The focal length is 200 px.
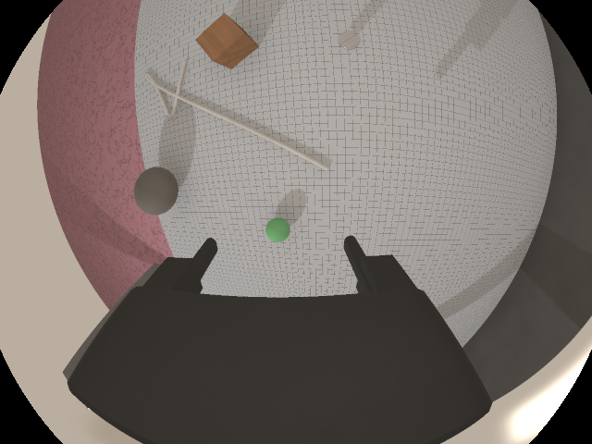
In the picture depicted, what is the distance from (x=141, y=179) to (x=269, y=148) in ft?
0.527

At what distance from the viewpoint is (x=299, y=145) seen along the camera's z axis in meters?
0.199

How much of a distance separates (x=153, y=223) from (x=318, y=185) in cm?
138.5

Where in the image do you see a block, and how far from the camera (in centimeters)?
[226,42], 12.2 centimeters

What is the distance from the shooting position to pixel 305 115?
0.599 ft

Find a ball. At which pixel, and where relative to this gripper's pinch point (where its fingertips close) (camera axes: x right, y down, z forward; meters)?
(277, 229), offset (-0.008, -0.007, 0.083)

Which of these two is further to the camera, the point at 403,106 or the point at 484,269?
the point at 484,269

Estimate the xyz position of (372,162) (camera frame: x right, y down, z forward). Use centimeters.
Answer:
(8.0, -6.2, 19.3)

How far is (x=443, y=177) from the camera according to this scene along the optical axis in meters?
0.181

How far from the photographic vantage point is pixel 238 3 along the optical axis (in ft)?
0.403

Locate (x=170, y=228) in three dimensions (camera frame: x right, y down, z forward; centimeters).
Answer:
(-20.7, 1.1, 28.7)

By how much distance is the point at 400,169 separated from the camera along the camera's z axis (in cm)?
19.0

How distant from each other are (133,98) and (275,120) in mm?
1279

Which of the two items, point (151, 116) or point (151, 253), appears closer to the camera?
point (151, 116)

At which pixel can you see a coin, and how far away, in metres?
[348, 41], 0.136 metres

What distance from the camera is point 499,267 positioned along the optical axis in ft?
0.700

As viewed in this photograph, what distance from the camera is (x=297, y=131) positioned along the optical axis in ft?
0.630

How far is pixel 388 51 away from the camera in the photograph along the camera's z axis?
13.4 centimetres

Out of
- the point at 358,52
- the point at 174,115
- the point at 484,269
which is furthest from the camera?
the point at 484,269

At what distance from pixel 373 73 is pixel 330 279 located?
0.262m
